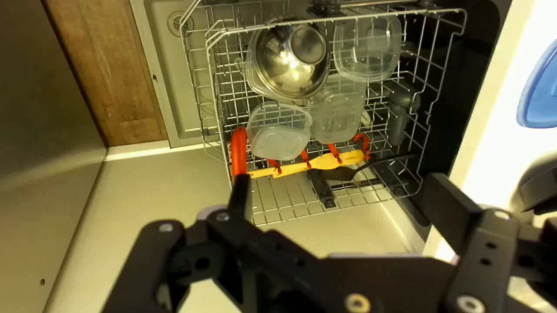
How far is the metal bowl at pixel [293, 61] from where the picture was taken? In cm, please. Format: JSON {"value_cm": 69.4}
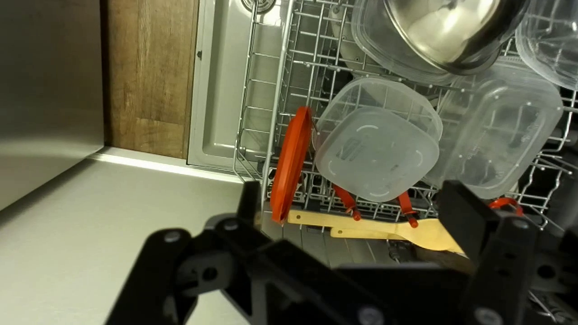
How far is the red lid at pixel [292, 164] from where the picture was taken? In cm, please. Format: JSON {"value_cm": 41.7}
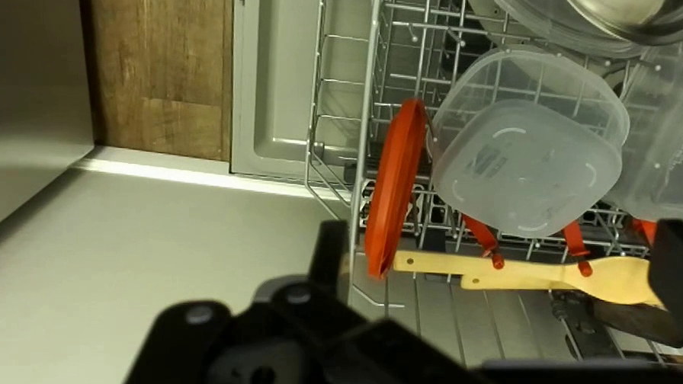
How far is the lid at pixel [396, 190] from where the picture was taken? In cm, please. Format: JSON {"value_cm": 45.9}
